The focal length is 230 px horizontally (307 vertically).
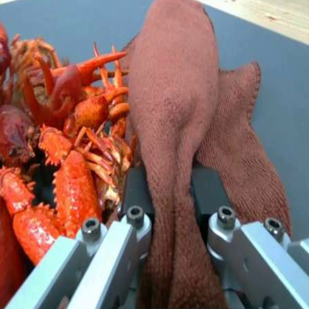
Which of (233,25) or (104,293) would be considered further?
(233,25)

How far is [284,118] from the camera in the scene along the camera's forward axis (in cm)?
17.9

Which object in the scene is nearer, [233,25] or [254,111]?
[254,111]

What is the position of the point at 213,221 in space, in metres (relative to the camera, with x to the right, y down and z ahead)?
(0.024, 0.021, 0.092)

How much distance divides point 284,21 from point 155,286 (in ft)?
1.04

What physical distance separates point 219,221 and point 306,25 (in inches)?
11.56

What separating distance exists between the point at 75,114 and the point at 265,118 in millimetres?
144

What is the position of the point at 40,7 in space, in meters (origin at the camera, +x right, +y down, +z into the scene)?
(-0.185, -0.179, 0.361)

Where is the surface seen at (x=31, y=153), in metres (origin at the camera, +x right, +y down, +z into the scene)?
(-0.083, 0.000, 0.149)

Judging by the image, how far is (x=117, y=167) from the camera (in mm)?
144

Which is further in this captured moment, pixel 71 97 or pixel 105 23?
pixel 105 23

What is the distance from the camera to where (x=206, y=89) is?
0.451ft

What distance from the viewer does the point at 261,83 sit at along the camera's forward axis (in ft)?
0.68

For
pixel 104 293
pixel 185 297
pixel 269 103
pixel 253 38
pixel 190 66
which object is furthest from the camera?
pixel 253 38

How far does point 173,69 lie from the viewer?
0.13 meters

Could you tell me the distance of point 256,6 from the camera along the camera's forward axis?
33.4 centimetres

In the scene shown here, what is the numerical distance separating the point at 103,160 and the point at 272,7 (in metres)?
0.32

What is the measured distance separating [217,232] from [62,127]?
0.12 m

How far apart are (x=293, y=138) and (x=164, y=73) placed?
10.4 cm

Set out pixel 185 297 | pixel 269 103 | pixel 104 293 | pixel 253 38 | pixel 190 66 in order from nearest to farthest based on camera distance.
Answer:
pixel 104 293 < pixel 185 297 < pixel 190 66 < pixel 269 103 < pixel 253 38

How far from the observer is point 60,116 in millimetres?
162

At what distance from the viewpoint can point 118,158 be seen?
145mm

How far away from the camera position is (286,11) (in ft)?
1.05
